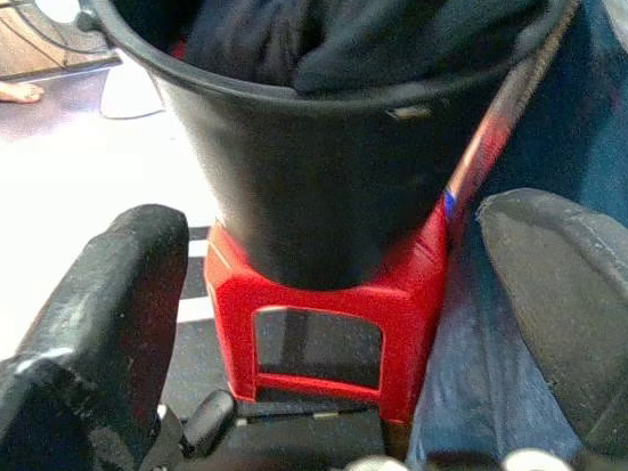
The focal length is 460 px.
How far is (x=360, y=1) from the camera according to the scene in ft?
0.69

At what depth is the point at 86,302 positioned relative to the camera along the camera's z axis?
6.0cm

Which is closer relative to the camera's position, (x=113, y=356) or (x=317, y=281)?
(x=113, y=356)

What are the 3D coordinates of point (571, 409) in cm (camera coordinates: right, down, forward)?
(4.1, 2.8, 7.4)

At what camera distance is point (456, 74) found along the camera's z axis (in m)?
0.21

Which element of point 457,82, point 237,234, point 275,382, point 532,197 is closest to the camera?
point 532,197

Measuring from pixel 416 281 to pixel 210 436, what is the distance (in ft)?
1.49

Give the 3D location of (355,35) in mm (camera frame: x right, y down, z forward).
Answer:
(18, -87, 201)

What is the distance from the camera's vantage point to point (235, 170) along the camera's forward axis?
0.30 m

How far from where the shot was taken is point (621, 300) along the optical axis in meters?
0.06

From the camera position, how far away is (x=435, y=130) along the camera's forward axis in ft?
0.85

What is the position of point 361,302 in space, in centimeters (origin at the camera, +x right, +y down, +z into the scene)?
(5.2, 7.2, 49.6)

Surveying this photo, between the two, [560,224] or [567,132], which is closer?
[560,224]

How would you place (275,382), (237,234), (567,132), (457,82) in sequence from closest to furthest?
1. (457,82)
2. (567,132)
3. (237,234)
4. (275,382)

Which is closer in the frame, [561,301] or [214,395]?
[561,301]

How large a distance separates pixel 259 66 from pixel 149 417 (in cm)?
24.4

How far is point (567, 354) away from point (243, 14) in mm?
285

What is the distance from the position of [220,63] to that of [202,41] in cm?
3.1

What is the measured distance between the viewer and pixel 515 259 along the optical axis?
0.09 m

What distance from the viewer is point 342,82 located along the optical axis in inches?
8.23

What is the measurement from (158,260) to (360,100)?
0.524ft

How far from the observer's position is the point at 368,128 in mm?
243

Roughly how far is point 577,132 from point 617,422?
262 mm
